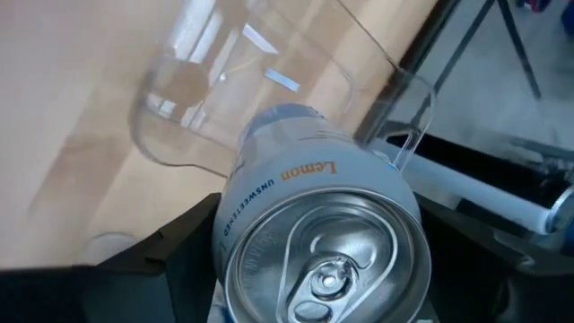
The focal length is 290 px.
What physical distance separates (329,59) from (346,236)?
0.310m

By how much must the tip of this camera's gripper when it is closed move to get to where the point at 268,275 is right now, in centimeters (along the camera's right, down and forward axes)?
(-1.5, 1.0, -3.8)

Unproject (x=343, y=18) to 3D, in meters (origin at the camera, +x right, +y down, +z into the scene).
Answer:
(0.067, -0.166, 0.333)

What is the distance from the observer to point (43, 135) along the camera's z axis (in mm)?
236

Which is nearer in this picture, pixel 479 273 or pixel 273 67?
pixel 479 273

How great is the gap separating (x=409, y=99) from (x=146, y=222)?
38.0 cm

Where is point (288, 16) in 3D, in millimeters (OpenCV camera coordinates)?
(3, -152, 301)

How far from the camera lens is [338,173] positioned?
68mm

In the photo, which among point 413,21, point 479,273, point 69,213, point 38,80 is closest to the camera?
point 479,273

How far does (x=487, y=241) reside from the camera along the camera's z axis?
70mm

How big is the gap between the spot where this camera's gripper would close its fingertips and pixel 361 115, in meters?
0.318

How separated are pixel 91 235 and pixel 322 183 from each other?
0.302 meters

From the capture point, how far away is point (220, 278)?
0.235 ft

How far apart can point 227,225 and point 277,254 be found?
14 mm

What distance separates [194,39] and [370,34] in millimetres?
218

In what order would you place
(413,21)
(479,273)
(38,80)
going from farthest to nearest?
1. (413,21)
2. (38,80)
3. (479,273)

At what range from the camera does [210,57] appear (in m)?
0.278

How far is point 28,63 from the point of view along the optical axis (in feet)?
0.707

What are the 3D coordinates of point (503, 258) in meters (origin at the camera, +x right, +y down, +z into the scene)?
(0.048, 0.021, 0.062)

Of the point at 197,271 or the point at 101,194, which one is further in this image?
the point at 101,194

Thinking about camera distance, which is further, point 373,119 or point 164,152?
point 373,119

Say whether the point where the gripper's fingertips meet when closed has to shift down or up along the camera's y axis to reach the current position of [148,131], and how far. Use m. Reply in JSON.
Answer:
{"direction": "up", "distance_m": 0.048}

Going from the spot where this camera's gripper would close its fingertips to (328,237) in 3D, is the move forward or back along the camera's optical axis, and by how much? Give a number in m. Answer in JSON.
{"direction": "back", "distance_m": 0.039}

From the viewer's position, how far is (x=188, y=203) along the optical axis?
0.321m

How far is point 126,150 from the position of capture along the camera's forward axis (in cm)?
27.1

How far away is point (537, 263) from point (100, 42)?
290 millimetres

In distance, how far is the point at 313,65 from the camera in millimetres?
336
